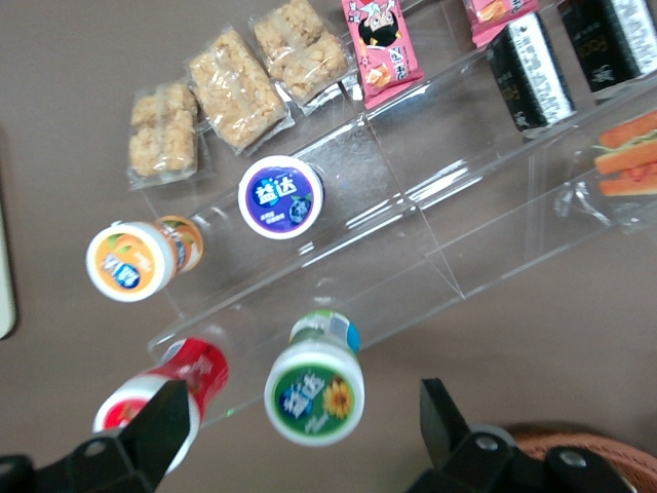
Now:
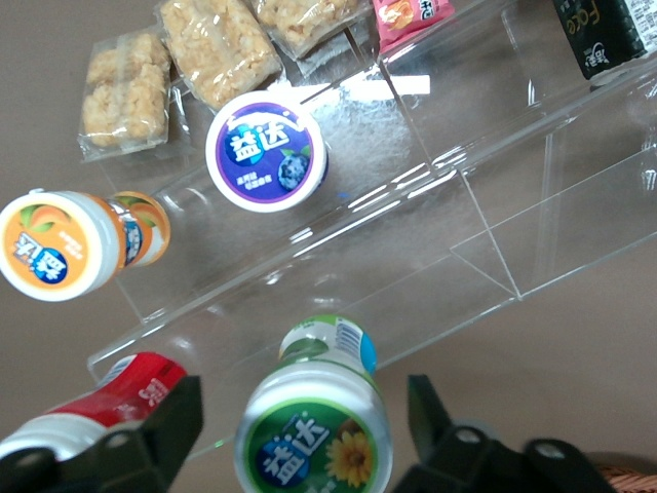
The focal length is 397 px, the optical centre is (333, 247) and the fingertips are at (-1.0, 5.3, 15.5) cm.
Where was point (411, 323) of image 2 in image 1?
[386, 315]
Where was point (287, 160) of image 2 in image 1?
[296, 203]
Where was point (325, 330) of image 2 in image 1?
[323, 321]
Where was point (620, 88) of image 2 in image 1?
[540, 144]
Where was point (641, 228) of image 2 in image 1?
[553, 245]
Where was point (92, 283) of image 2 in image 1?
[157, 288]
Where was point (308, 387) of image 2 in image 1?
[311, 356]
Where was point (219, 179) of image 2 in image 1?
[248, 216]
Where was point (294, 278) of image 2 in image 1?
[300, 283]
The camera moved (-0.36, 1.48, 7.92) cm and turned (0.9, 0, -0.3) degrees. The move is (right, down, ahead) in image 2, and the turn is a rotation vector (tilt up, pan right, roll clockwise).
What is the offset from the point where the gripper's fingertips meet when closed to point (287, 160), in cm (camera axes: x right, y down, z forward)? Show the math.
Same point in image 1: (296, 203)
Lens distortion: small
Corrected for the turn = (296, 203) rotated by (-0.9, 0, 0.3) degrees = (296, 209)
Parallax in y = 209 - 160 = 49 px
Pixels from centre = 209 - 247 = -38 px
Depth = (focal length * move down - pixels from centre * move ahead) / parallax = (397 * 1.48 - (-38) * 7.92) / 49 = (587.56 - (-300.96)) / 49 = 888.52 / 49 = 18.1 cm
Right of the camera = (x - centre x) * depth / focal length = (287 - 333) * 18.1 / 397 = -2.1 cm
Down from the camera = (y - centre y) * depth / focal length = (160 - 247) * 18.1 / 397 = -4.0 cm
Offset = (right, down, depth) - fingertips = (-2.1, -4.0, 18.1) - (-1.0, 5.3, 15.5) = (-1.1, -9.3, 2.6) cm
Would closing now pinch that exact spot? no
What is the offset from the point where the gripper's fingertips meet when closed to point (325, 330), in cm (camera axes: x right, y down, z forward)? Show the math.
Same point in image 1: (323, 321)
Lens distortion: small
Corrected for the turn = (323, 321) rotated by (-0.9, 0, 0.3) degrees = (323, 327)
Parallax in y = 327 - 330 = -3 px, too small to triangulate
Estimated depth ≈ 18.9 cm
Right of the camera = (x - centre x) * depth / focal length = (325 - 333) * 18.9 / 397 = -0.4 cm
Down from the camera = (y - centre y) * depth / focal length = (330 - 247) * 18.9 / 397 = 4.0 cm
Offset = (right, down, depth) - fingertips = (-0.4, 4.0, 18.9) - (-1.0, 5.3, 15.5) = (0.6, -1.3, 3.4) cm
Would closing now pinch that exact spot? no
